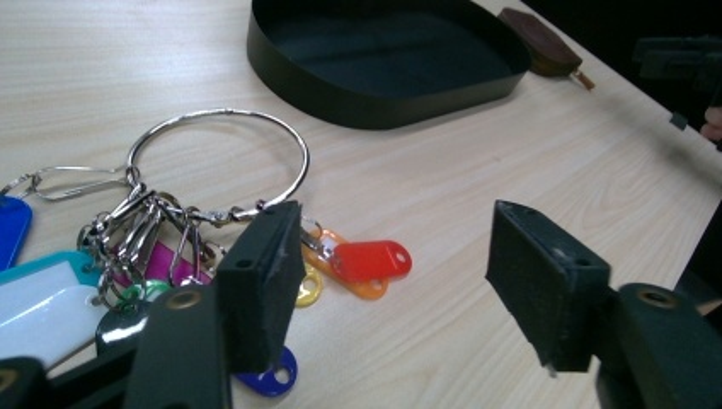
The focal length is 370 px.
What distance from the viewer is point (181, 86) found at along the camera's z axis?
0.22m

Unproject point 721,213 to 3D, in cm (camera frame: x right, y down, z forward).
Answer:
(37.0, 0.9, 37.8)

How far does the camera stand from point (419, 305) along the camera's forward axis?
186 mm

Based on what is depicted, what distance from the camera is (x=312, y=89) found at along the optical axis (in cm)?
23.2

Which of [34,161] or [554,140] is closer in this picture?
[34,161]

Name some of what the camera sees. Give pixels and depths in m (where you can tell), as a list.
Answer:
- tray (375, 94)
- big ring (220, 161)
- red tag (370, 259): 0.184 m

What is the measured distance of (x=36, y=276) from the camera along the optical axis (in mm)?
136

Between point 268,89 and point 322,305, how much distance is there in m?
0.15

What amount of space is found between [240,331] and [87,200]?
0.14 m

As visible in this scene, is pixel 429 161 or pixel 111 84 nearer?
pixel 111 84

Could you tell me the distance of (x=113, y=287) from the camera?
0.14 meters

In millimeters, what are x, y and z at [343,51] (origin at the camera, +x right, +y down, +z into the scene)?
(-15, -127, 307)

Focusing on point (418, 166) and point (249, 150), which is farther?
point (418, 166)

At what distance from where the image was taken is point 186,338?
0.194 ft

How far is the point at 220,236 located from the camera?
17.4 centimetres

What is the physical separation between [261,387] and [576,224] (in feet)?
0.80

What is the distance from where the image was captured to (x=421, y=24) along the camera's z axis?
0.39 m

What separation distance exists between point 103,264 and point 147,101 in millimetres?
109
